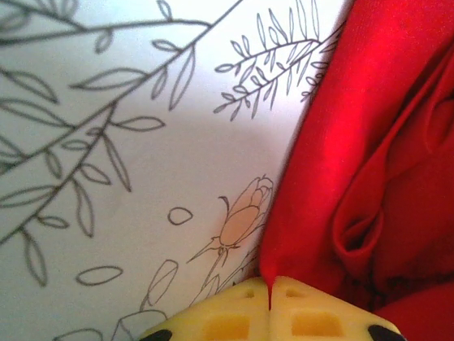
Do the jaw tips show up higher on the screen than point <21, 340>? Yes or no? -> yes
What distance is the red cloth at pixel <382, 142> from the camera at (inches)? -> 4 inches
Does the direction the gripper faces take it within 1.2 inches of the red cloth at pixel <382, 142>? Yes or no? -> no
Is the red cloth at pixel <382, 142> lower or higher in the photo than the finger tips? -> higher
